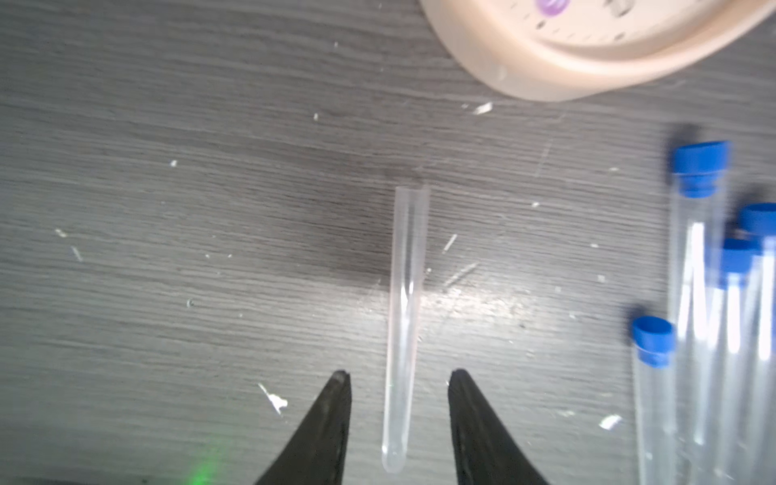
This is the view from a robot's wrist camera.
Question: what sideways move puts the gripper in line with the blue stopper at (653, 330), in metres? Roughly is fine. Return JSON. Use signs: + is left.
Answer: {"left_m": -0.12}

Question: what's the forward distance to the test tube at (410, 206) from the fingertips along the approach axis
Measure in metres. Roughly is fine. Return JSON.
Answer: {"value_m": 0.06}

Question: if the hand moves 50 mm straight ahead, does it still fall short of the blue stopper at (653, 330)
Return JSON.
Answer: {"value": false}

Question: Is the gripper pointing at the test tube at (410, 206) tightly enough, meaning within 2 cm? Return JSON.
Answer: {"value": false}

